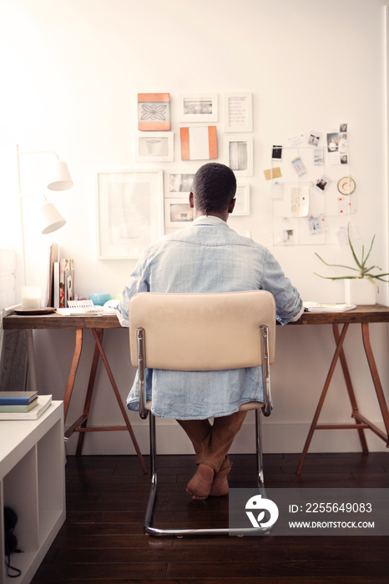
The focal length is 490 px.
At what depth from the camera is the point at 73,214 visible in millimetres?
2664

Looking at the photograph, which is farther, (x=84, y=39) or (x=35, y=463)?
(x=84, y=39)

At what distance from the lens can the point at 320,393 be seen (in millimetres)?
2670

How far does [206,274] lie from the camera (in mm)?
1692

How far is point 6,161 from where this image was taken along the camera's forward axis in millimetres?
2658

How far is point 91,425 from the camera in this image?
268 centimetres

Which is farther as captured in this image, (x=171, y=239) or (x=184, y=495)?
(x=184, y=495)

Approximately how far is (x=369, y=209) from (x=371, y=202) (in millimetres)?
42

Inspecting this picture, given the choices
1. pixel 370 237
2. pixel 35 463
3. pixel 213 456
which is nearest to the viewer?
pixel 35 463

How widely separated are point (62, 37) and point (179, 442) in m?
2.26

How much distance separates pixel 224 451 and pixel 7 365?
3.90ft

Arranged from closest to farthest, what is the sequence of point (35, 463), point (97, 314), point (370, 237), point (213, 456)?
point (35, 463) < point (213, 456) < point (97, 314) < point (370, 237)

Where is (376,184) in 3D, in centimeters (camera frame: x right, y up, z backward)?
(98, 58, -262)

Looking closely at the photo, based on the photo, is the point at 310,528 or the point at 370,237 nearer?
the point at 310,528

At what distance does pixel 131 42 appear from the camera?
2598mm

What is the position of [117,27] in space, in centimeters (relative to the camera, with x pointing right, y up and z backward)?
(-41, 141, -260)

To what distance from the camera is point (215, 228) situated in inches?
69.2

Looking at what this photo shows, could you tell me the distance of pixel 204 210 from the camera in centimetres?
184

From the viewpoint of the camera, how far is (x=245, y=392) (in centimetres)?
175

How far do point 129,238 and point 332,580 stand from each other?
183 centimetres

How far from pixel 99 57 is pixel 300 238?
145 cm

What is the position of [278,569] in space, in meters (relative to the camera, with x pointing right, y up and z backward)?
(0.27, -0.89, -1.56)

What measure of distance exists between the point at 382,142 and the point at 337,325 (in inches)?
40.0
